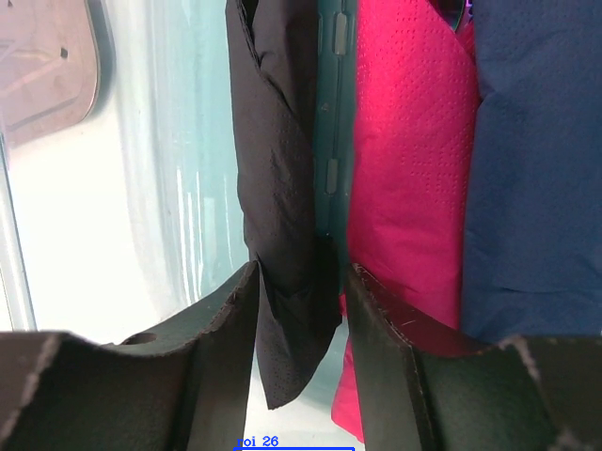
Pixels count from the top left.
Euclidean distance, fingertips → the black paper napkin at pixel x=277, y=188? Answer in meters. About 0.037 m from the black paper napkin at pixel x=277, y=188.
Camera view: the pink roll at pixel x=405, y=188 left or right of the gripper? Confirmed: right.
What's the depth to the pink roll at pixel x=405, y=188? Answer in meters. I'd say 0.116 m.
